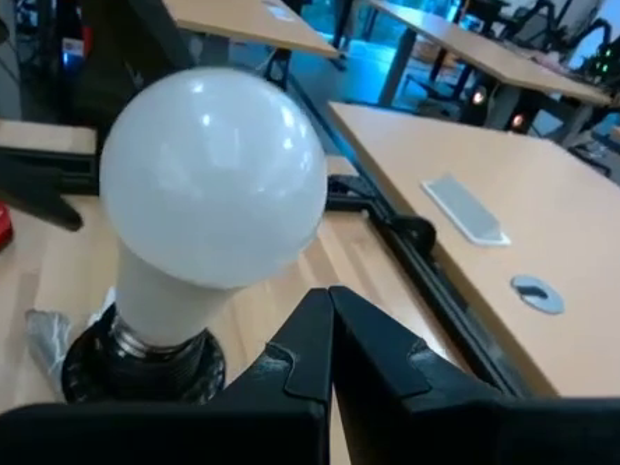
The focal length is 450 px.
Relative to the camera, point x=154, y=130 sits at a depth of 116 mm.
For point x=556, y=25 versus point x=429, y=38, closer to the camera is point x=429, y=38.
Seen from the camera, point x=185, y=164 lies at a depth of 114 mm.
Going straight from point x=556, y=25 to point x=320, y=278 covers 3684 mm.
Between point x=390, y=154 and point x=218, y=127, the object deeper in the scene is point x=390, y=154.
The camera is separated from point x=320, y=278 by 553 mm.
